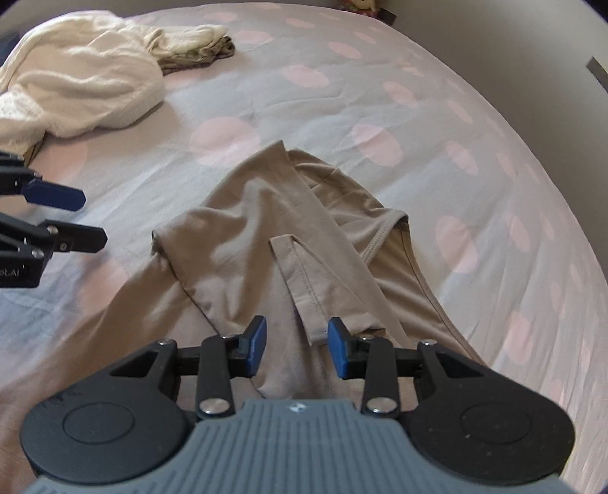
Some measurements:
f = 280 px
Pixel column 125, row 353 lies at roughly 6.1 inches from the camera.
The camera is separated from pixel column 411, row 54 by 23.1 inches.
From the camera's viewpoint, the closer of pixel column 393, row 311 and pixel column 260, row 50 is pixel column 393, row 311.
From the viewpoint of this photo, pixel column 321, row 325 is 7.5 inches away.
The estimated distance from pixel column 411, row 54 to pixel column 321, row 325 is 30.4 inches.
